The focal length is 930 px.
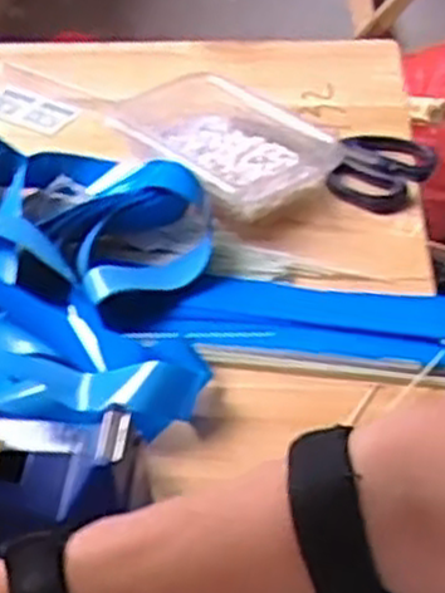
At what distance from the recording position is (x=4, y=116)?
35.49 inches

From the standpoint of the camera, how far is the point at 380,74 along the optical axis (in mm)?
913

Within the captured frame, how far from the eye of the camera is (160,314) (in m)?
0.654

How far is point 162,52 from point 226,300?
39.7cm

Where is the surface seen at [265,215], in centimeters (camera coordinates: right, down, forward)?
(3.3, -6.1, 73.6)

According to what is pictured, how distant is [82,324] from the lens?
625mm

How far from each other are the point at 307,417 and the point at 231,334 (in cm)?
8.6

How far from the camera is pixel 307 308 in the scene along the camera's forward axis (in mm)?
667

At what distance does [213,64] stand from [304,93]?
0.110 m

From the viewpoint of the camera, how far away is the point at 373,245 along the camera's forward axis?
0.725m

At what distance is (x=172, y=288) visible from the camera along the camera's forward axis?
26.30 inches

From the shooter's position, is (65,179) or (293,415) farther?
(65,179)

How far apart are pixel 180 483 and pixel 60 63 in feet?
1.841

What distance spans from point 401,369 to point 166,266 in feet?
0.620

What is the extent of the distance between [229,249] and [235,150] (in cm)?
13.1

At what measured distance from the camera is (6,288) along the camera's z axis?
2.087 ft

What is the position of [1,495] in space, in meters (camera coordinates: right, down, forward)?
(-0.109, 0.098, 0.450)

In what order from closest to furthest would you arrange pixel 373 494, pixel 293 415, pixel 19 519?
1. pixel 373 494
2. pixel 19 519
3. pixel 293 415

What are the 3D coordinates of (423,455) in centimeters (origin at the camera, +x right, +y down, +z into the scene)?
(6.2, 4.9, 28.8)

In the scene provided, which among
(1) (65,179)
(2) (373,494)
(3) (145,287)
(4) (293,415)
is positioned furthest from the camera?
(1) (65,179)

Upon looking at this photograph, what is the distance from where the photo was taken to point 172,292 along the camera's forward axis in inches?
26.23

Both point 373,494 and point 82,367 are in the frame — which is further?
point 82,367
